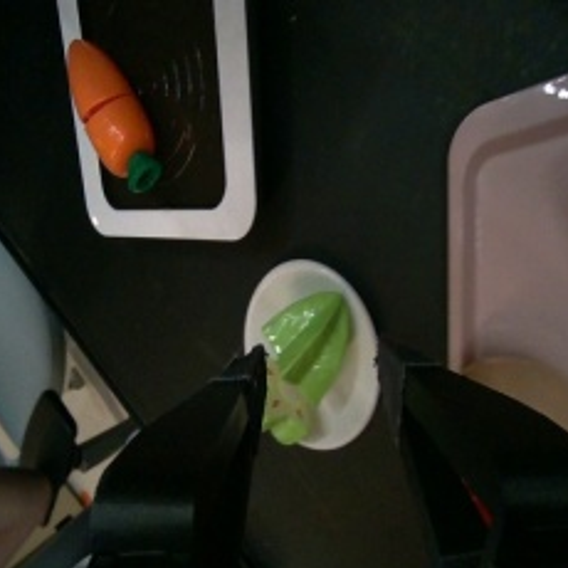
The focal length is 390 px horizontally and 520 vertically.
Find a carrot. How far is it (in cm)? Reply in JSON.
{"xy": [104, 97], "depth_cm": 22.1}
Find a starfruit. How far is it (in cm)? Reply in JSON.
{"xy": [302, 354], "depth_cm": 22.0}
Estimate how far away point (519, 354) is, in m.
0.197
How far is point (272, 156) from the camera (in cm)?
24.3
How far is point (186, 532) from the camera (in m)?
0.070
